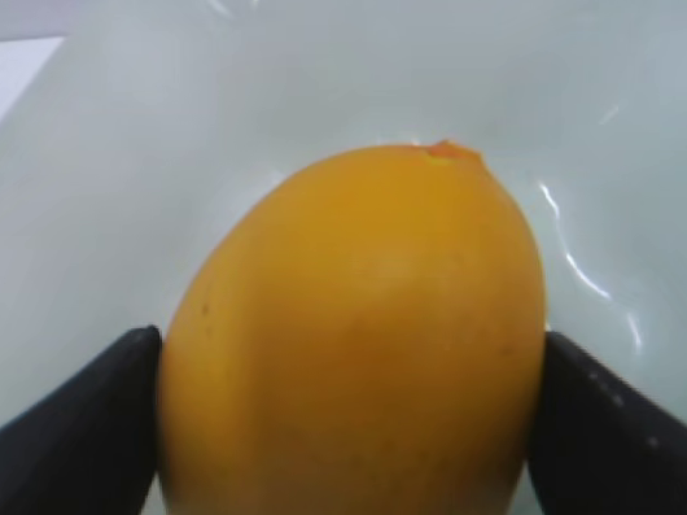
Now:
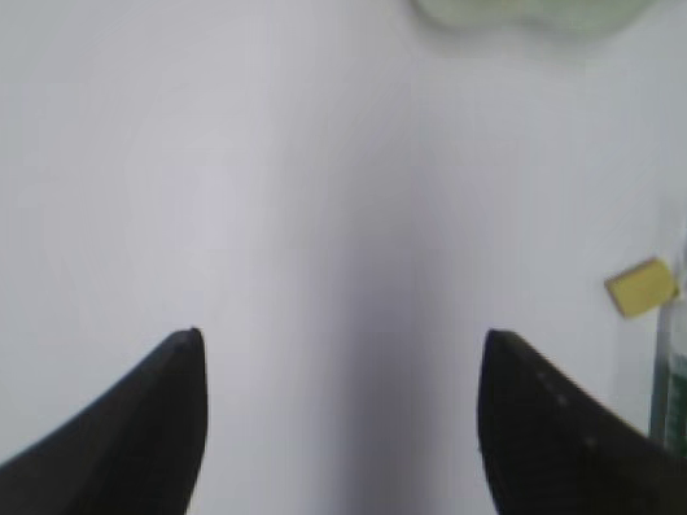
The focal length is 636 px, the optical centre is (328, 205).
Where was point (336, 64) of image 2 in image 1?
out of view
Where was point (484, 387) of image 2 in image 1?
on the gripper
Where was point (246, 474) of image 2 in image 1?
out of view
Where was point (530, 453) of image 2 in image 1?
on the gripper
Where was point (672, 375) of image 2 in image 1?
out of view
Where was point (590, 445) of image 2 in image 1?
on the gripper
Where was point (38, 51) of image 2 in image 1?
out of view
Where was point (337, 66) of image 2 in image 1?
out of view
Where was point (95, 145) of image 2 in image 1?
out of view
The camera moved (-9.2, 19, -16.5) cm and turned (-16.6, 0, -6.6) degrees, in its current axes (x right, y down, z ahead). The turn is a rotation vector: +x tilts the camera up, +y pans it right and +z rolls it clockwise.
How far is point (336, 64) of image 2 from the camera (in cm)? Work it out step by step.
Match in image 1: out of view, so can't triangulate
Depth by eye ~ 34.0 cm
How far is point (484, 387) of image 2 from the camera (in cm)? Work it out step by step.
Match in image 1: it moves with the camera, so can't triangulate
Depth by eye ~ 11.6 cm
